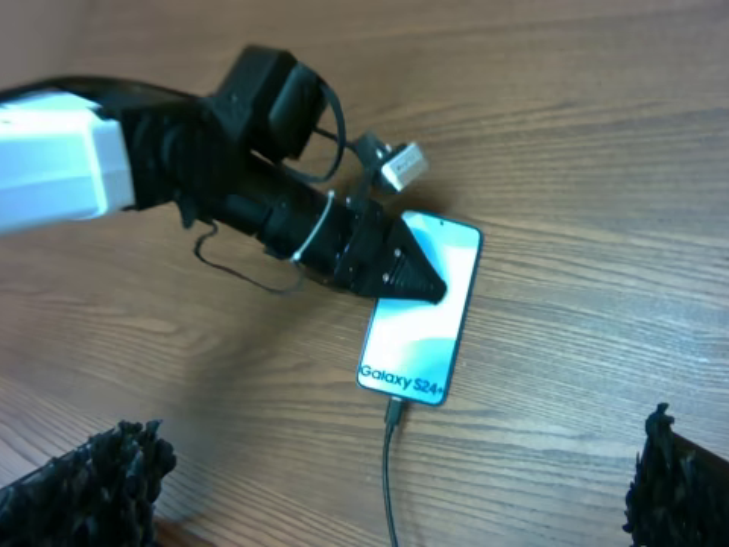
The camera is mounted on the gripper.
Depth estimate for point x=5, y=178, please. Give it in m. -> That's 0.239 m.
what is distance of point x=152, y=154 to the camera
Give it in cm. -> That's 27.9 cm.
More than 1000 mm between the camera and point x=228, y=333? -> Nope
